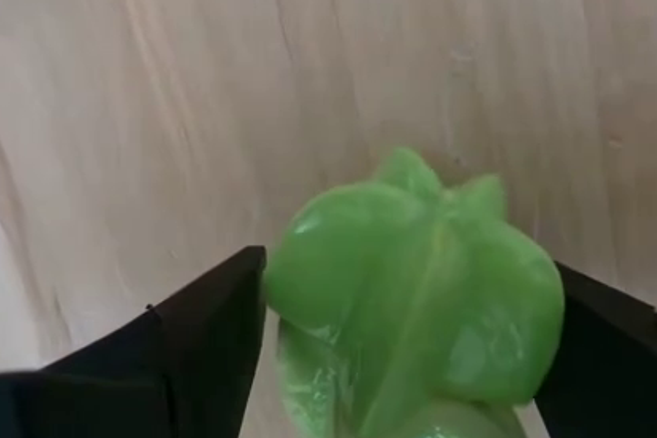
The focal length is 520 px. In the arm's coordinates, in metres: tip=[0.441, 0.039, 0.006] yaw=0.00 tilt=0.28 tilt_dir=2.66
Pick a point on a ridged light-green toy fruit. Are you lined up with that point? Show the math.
Ridged light-green toy fruit: pixel (412, 295)
Spot straight below the gripper: (381, 265)
Gap right in the image ≈ 0.009 m
Gap up in the image ≈ 0.008 m (measured in the arm's xy plane; from this camera angle, the point appears below the landing spot)
Image right, in the arm's axes = (cos(yaw), sin(yaw)) = (cos(0.00), sin(0.00)) = (1.000, 0.000)
Image up, in the arm's axes = (-sin(yaw), cos(yaw)) = (0.000, 1.000)
Move = gap right * image right + gap up * image up = 0.009 * (1.000, 0.000) + 0.008 * (0.000, 1.000) = (0.009, 0.008) m
New position = tip + move = (0.441, 0.039) + (0.009, 0.008) = (0.450, 0.047) m
Length of the move = sqrt(0.009^2 + 0.008^2) = 0.012 m
Lined up (within 0.02 m)? 0.012 < 0.02, so yes
